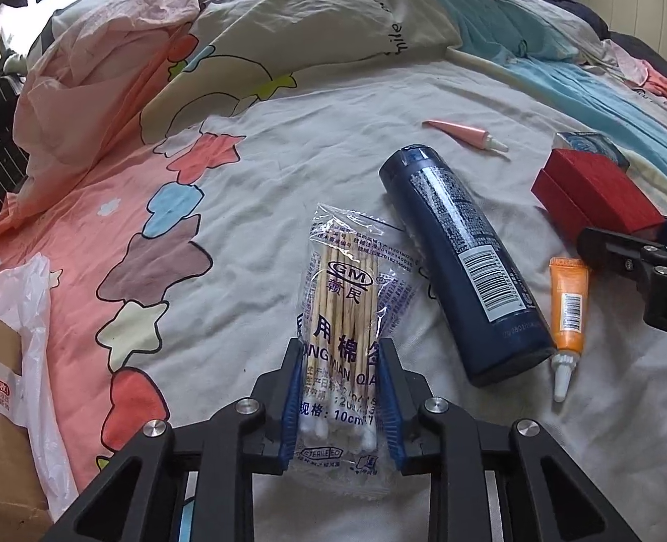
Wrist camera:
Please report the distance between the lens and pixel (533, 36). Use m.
0.350 meters or so.

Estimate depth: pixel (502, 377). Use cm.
10.1 centimeters or so.

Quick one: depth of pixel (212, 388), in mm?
Pixel (212, 388) sits about 128 millimeters away.

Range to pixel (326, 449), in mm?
Looks like 96 millimeters.

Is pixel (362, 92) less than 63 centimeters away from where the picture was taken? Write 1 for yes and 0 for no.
1

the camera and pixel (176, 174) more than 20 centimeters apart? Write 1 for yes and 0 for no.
1

